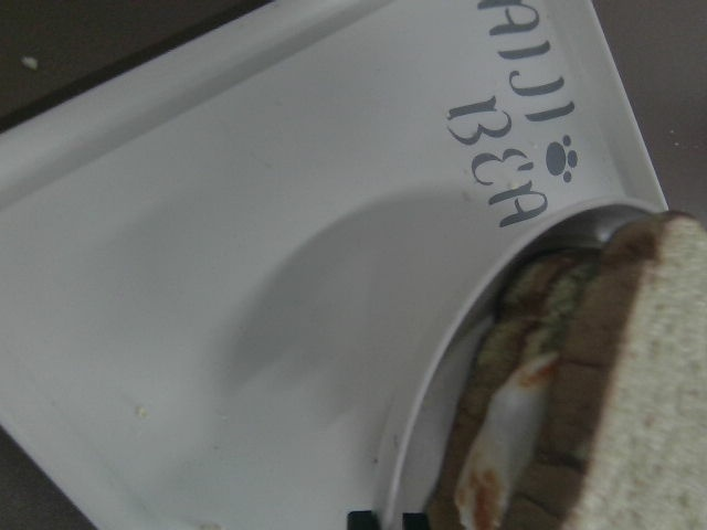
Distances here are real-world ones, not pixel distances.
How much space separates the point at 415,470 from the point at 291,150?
11.4cm

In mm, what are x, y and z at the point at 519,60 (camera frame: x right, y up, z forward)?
(71, 89, 219)

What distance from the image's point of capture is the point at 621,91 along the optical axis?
237mm

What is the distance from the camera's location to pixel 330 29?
181 mm

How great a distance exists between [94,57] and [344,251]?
0.100 meters

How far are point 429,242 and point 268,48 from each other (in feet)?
0.302

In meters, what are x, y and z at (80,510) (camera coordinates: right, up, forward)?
(-0.084, -0.075, 0.158)

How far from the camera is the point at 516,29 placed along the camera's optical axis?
0.217 m

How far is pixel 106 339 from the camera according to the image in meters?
0.157

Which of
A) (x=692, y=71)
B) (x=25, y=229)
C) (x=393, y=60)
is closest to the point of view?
(x=25, y=229)

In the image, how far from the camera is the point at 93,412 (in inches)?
6.15

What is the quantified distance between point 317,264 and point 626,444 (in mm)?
109

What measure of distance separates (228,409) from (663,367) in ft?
0.434

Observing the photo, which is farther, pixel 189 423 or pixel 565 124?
pixel 565 124

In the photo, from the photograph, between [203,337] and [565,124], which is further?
[565,124]

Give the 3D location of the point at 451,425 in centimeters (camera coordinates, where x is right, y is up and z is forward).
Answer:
(3.2, -5.1, 16.7)

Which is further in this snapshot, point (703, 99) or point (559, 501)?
point (703, 99)

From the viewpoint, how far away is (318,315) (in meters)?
0.186

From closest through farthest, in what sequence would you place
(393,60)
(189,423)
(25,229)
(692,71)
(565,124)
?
1. (25,229)
2. (189,423)
3. (393,60)
4. (565,124)
5. (692,71)

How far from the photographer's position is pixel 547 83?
0.226m

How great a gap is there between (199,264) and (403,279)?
7.7 centimetres

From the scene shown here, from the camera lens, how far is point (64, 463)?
150 millimetres

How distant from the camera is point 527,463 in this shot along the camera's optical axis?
0.457ft
